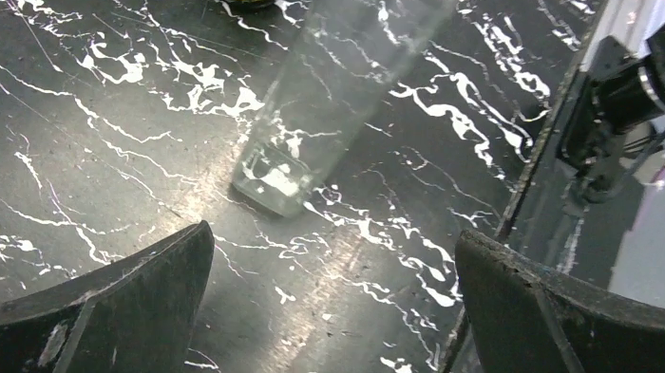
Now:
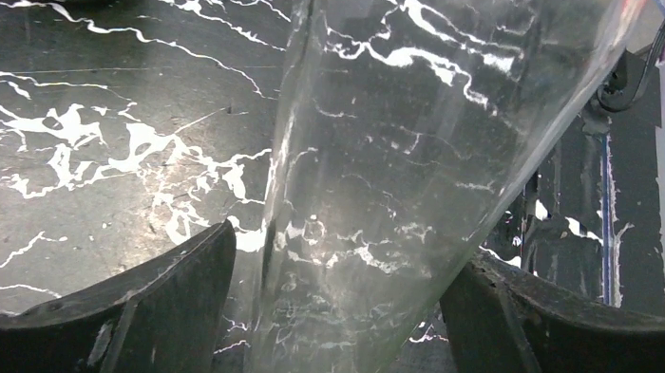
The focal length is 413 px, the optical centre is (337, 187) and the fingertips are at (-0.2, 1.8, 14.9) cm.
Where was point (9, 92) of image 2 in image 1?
[180, 44]
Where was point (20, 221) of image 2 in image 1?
[160, 121]
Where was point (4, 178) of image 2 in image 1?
[160, 93]
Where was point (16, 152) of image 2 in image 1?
[172, 80]
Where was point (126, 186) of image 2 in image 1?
[226, 124]
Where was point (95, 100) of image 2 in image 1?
[227, 66]
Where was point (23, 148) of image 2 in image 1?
[176, 79]
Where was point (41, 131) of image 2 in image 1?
[190, 73]
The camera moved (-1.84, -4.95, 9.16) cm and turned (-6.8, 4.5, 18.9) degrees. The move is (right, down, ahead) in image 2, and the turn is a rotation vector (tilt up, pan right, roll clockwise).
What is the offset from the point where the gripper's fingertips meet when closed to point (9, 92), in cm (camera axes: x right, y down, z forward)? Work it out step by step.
Same point in image 1: (180, 44)
Lens distortion: small
Without the rotation = (180, 44) rotated by (6.8, -4.5, -18.9) degrees = (84, 51)
Parallax in x = 84 - 9 = 75 px
Pixels from centre = 84 - 337 = -253 px
Depth = (focal length · move right - pixels from centre · move ahead) / parallax = (413 · (-1.84) - (-253) · 9.16) / 75 = (-759.92 - (-2317.48)) / 75 = 1557.56 / 75 = 20.8 cm
Right of the camera ≈ -16.8 cm
Down from the camera ≈ -4.9 cm
From the fingertips = (right, down, depth) - fingertips = (-16.8, -4.9, 20.8) - (-0.2, 1.8, 14.9) = (-16.6, -6.7, 5.9) cm
Would the fingertips close on that exact spot? no
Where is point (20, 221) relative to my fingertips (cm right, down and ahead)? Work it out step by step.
Same point in image 1: (160, 121)
Lens distortion: small
Without the rotation = (160, 121) rotated by (6.8, -4.5, -18.9) degrees = (96, 138)
Parallax in y = 138 - 221 = -83 px
Pixels from centre = 138 - 187 = -49 px
Depth = (focal length · move down - pixels from centre · move ahead) / parallax = (413 · (-4.95) - (-49) · 9.16) / (-83) = (-2044.35 - (-448.84)) / (-83) = -1595.51 / (-83) = 19.2 cm
Right of the camera ≈ -15.0 cm
Down from the camera ≈ 1.6 cm
From the fingertips = (right, down, depth) - fingertips = (-15.0, 1.6, 19.2) - (-0.2, 1.8, 14.9) = (-14.8, -0.2, 4.3) cm
Would the fingertips close on that exact spot? no
